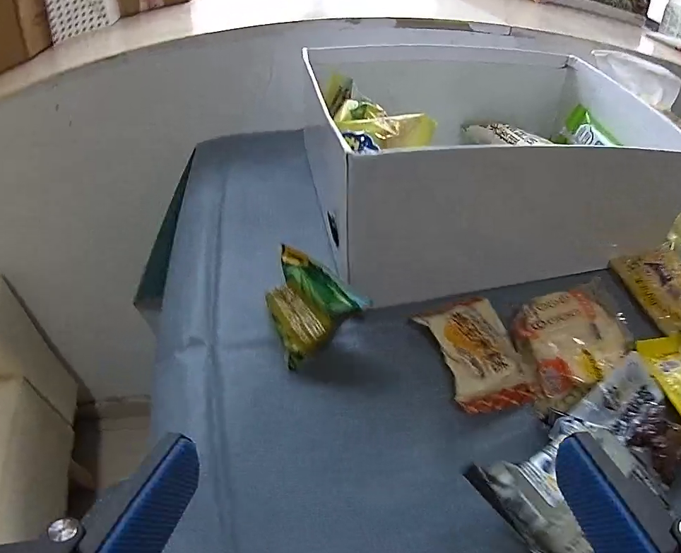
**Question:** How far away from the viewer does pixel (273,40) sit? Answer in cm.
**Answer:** Somewhere near 41.6 centimetres.

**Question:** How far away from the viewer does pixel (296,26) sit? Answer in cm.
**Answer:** Somewhere near 41.0 centimetres.

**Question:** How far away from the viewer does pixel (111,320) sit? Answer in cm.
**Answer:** Somewhere near 66.5 centimetres.

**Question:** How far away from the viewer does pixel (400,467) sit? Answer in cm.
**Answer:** Somewhere near 21.5 centimetres.

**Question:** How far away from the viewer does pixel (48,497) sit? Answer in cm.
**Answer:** Somewhere near 54.8 centimetres.

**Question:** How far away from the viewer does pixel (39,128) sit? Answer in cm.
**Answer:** Somewhere near 41.9 centimetres.

